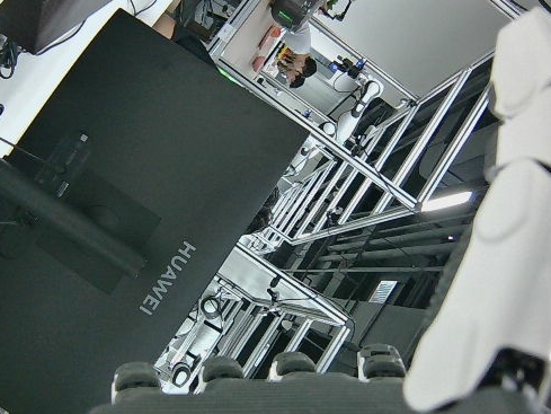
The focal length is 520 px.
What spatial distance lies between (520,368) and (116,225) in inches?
25.22

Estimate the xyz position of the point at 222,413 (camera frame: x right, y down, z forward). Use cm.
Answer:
(-0.9, 3.6, 8.9)

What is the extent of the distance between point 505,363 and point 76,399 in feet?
2.25

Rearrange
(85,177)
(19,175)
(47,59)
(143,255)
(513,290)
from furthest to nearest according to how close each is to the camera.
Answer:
(47,59) > (85,177) > (143,255) > (19,175) > (513,290)

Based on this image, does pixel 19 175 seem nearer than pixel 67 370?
Yes

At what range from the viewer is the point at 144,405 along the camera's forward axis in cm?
9.2

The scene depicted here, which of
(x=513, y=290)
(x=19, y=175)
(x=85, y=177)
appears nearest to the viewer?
(x=513, y=290)

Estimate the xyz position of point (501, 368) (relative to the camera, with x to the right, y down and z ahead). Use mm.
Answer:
(33, 24, 77)

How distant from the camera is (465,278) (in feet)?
0.28

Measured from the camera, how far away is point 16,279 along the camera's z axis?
664mm

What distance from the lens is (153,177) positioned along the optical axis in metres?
0.68

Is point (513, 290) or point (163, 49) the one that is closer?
point (513, 290)

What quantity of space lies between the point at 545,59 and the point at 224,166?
59.9 centimetres

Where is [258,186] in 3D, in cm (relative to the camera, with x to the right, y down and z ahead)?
(-2.2, -2.6, 68.8)

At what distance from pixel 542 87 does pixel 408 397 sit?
0.198 feet

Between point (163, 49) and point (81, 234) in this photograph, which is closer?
point (81, 234)

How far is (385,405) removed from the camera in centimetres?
9.0

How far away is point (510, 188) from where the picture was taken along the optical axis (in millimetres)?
88

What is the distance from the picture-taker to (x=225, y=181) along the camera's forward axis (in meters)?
0.69

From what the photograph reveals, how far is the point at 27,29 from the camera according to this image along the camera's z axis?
609 mm

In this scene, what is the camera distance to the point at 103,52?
703 millimetres

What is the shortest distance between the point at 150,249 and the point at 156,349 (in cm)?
12.7
